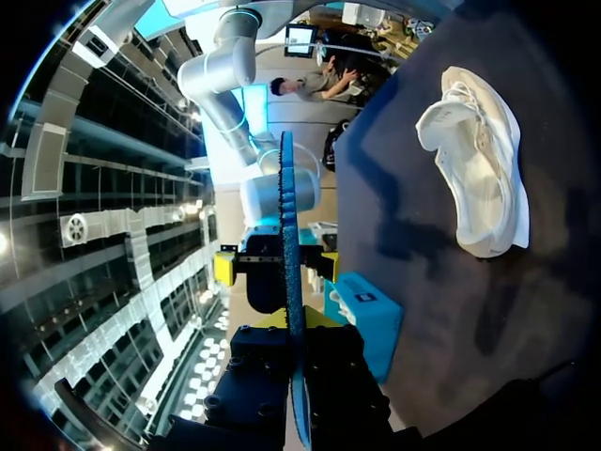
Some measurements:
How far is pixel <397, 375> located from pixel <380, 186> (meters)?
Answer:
0.58m.
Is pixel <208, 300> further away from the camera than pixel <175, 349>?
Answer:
Yes.
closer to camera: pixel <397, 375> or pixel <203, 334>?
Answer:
Pixel <397, 375>.
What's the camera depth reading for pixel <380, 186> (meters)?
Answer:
0.57m.
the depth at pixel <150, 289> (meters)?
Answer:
3.96m.
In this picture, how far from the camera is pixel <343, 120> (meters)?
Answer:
1.59m.
